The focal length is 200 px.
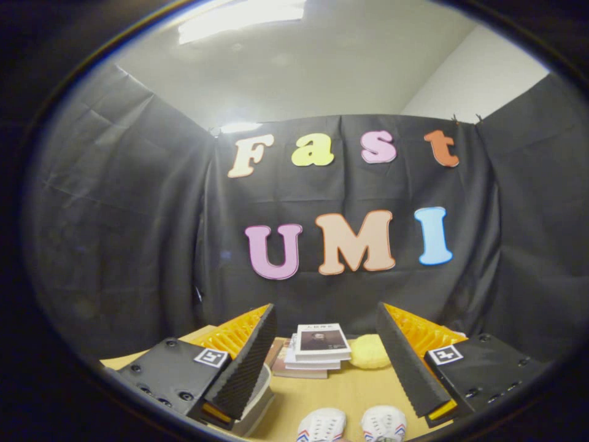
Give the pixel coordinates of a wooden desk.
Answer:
(338, 393)

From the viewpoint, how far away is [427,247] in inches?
30.98

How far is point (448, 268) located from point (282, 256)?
2.760 ft

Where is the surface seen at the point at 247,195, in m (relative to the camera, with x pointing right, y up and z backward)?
(-0.277, 0.169, -1.148)

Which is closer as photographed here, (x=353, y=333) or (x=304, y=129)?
(x=353, y=333)

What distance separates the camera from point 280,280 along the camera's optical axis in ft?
3.322

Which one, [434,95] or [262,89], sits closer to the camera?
[434,95]

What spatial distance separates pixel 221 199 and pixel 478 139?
1.634 meters

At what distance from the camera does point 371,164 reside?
96.4 centimetres

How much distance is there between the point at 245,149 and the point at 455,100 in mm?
1582

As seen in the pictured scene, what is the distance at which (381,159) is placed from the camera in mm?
946

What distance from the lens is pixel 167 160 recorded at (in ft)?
3.036

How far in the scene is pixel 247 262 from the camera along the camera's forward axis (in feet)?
3.545

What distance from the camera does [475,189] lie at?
0.709 metres

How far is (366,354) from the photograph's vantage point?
0.449 meters

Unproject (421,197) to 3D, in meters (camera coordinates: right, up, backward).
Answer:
(0.621, 0.143, -0.847)

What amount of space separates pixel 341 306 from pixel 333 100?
6.923 feet
